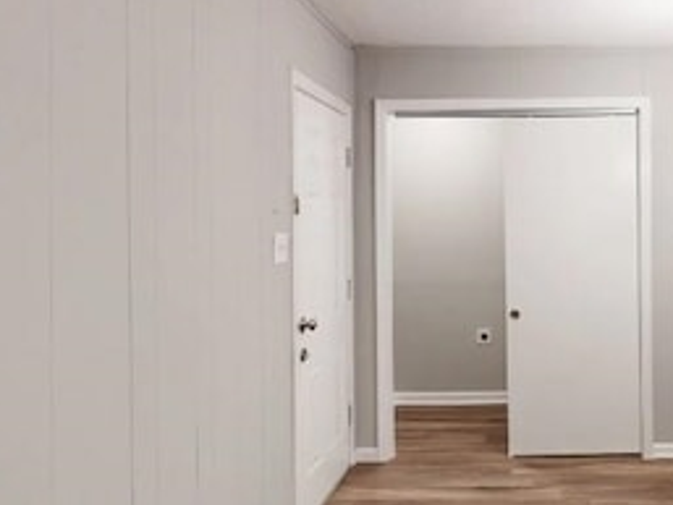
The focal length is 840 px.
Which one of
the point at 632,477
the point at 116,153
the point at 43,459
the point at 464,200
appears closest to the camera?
the point at 43,459

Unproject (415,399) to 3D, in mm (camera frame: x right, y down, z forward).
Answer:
(662, 1212, 6940)

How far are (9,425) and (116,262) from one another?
561mm

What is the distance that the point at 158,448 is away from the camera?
2.49 m

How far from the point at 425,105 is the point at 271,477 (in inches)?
98.7

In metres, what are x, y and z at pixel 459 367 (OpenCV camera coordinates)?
(1.03, 0.95, 6.90)

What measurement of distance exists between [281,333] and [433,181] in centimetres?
360

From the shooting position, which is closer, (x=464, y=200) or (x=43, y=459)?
(x=43, y=459)

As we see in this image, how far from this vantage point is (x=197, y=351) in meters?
2.78

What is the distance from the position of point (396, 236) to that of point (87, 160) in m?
4.98

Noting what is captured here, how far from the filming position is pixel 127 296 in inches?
91.6

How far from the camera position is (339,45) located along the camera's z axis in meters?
4.76

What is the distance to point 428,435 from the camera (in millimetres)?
5815

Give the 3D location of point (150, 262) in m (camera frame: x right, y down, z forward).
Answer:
(-0.48, 0.03, 2.46)

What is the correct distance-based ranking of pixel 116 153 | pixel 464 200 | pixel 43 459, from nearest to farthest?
1. pixel 43 459
2. pixel 116 153
3. pixel 464 200

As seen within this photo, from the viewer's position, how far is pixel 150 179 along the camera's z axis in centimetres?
247

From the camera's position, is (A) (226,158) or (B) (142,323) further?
(A) (226,158)

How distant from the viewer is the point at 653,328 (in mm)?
4801

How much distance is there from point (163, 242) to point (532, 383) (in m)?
3.14

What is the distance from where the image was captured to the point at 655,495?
411 centimetres

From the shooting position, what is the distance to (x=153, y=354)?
8.10 feet

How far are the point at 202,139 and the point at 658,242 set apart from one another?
3.04 meters
